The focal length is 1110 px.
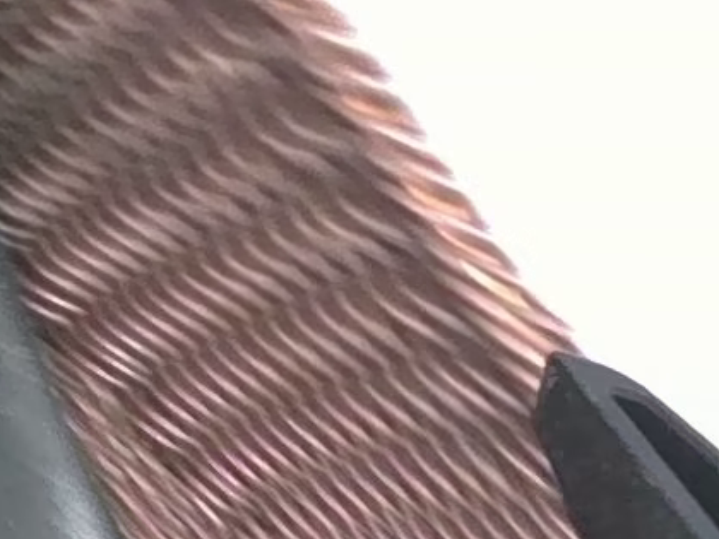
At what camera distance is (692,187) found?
1.326 ft

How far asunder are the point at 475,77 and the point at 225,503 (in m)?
0.185

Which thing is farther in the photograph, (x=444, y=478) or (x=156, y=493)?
(x=156, y=493)

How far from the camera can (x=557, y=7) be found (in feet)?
1.315

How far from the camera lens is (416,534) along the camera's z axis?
0.849ft

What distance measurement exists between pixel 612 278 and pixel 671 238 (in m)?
0.023

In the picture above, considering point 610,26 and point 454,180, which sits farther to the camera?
point 610,26

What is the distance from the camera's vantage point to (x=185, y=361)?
9.65 inches

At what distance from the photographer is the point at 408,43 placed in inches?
15.39

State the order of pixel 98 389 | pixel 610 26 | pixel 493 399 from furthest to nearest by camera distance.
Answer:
pixel 610 26, pixel 98 389, pixel 493 399

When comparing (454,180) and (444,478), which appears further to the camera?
(444,478)

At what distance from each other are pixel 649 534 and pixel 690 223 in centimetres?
30.6

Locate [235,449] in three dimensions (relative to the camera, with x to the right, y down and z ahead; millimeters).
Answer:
(-29, 42, 259)

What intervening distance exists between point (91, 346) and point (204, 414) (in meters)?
0.031

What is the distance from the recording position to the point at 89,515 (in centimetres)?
20.3

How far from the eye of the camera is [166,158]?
211mm

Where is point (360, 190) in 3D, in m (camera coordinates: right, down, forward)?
(-0.001, -0.013, 0.203)

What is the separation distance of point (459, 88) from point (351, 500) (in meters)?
0.179

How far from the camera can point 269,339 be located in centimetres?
23.4

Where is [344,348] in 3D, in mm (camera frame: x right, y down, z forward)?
(-4, 16, 228)

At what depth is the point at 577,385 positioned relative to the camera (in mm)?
126

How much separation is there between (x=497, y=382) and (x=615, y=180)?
196 mm

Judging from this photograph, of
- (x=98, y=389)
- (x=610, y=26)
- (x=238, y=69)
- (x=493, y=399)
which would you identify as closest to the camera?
(x=238, y=69)
